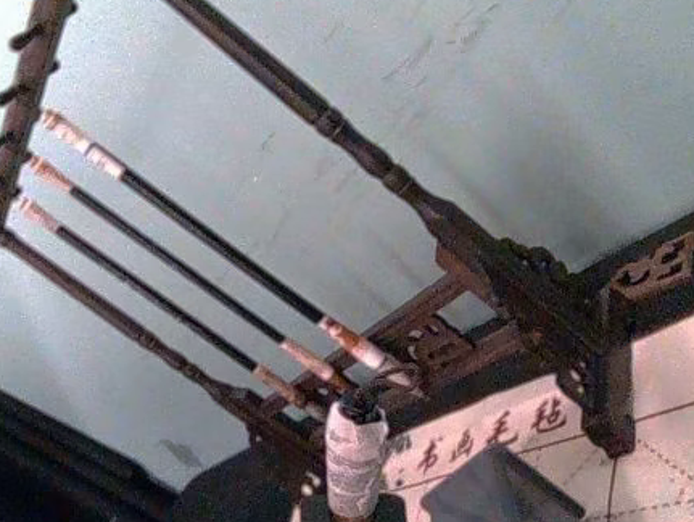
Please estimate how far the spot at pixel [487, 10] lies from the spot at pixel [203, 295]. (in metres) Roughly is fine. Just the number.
0.37
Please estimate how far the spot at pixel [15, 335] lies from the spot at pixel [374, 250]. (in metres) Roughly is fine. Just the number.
0.58
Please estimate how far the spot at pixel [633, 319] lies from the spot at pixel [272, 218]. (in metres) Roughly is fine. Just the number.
0.27
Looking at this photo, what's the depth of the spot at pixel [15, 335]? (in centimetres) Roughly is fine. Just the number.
82
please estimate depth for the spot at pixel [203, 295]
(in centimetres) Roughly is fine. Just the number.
60
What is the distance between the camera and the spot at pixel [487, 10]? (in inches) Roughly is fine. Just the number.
14
